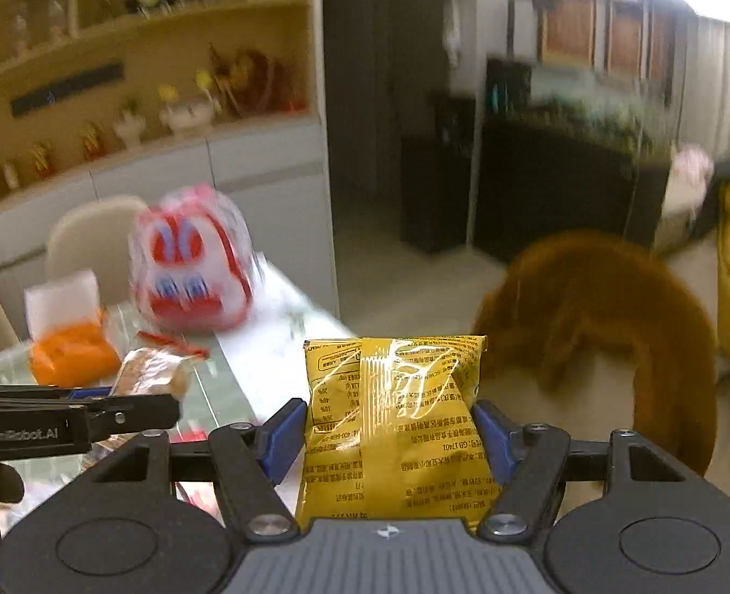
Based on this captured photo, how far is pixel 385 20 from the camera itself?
7.865ft

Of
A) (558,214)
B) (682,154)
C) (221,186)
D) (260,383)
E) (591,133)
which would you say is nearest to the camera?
(260,383)

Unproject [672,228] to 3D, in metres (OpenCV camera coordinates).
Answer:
(2.146, -0.507, 2.179)

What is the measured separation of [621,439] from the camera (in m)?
0.075

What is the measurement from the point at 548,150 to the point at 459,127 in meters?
0.575

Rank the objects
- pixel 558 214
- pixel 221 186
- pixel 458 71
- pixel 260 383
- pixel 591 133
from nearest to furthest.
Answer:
pixel 260 383 → pixel 221 186 → pixel 591 133 → pixel 558 214 → pixel 458 71

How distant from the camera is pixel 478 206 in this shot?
7.773 feet

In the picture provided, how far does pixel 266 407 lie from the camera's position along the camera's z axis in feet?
1.552

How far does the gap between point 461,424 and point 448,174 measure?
2.344 meters

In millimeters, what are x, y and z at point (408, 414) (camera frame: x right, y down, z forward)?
(14, 38, 125)

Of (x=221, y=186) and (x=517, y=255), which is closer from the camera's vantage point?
(x=221, y=186)

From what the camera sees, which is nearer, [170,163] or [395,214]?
[170,163]

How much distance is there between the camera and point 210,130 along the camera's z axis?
1.308 meters

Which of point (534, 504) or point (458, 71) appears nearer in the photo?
point (534, 504)

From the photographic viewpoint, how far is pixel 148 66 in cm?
117.4

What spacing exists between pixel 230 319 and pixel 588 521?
59.6cm

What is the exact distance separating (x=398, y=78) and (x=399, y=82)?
3.3 centimetres

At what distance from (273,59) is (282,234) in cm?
74.4

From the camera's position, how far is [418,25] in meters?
2.156

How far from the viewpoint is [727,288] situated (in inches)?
47.29

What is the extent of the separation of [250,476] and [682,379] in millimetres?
576

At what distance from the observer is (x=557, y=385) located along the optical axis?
0.621m

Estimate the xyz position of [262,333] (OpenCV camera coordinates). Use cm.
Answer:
(-15.7, 5.5, 59.7)
